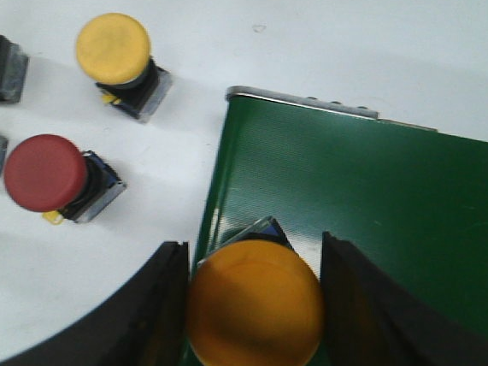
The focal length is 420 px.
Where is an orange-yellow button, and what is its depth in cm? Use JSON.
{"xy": [255, 307], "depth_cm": 11.2}
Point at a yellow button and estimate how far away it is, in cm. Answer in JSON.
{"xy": [113, 43], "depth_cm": 21.6}
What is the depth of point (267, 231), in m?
0.189
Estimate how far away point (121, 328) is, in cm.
7.3
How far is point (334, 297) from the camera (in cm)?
11.3
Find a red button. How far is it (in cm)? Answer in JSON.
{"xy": [44, 170], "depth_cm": 20.3}
